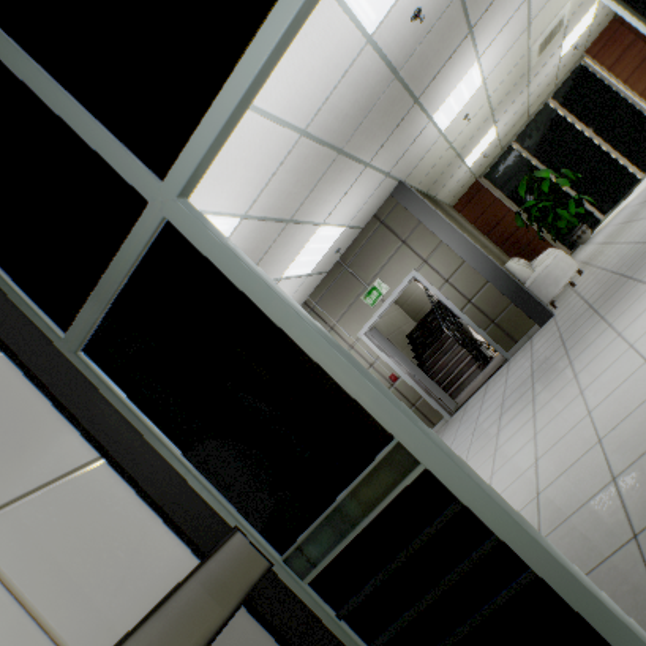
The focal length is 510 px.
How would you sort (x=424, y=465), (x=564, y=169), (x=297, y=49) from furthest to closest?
(x=564, y=169) → (x=297, y=49) → (x=424, y=465)

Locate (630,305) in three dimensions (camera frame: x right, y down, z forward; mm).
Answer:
(2805, -164, 4276)

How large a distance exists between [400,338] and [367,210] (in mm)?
5296

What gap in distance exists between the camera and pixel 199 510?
176cm

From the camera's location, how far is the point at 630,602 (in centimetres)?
161

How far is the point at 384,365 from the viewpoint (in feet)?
28.8

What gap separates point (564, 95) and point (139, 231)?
45.9ft

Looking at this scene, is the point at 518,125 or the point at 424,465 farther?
the point at 518,125

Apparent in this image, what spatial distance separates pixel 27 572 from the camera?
1.36m

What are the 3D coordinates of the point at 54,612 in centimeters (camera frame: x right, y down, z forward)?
(-64, 69, 133)

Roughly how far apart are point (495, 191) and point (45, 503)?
1366cm

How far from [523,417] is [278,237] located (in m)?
3.45

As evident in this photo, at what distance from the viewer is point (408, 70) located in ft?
17.6

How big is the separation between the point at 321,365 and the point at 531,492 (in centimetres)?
219

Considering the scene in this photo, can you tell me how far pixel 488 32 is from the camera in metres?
6.28

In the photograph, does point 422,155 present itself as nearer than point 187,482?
No

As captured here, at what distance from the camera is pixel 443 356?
11273 millimetres

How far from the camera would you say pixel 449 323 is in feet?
38.4

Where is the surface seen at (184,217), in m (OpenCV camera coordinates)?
(-0.43, -0.34, 1.67)

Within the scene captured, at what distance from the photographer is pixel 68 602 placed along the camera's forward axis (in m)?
1.36

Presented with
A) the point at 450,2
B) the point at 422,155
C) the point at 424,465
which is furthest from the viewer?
the point at 422,155

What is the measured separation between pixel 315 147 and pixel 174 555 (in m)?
4.31

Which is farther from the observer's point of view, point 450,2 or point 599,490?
point 450,2
